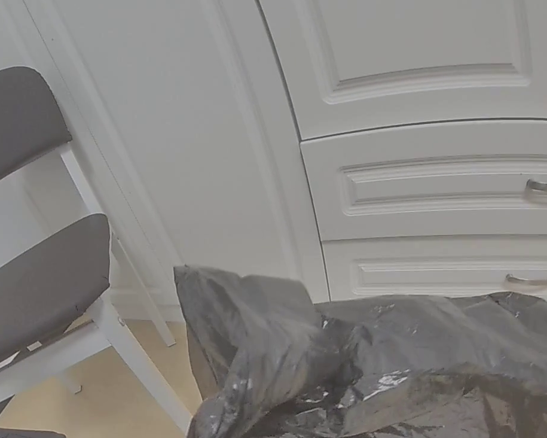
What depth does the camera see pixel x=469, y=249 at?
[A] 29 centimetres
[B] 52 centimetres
B
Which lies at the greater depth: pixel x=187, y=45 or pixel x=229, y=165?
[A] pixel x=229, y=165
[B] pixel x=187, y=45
A
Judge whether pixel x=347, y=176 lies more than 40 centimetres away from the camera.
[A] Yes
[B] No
A
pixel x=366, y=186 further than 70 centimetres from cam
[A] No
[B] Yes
A
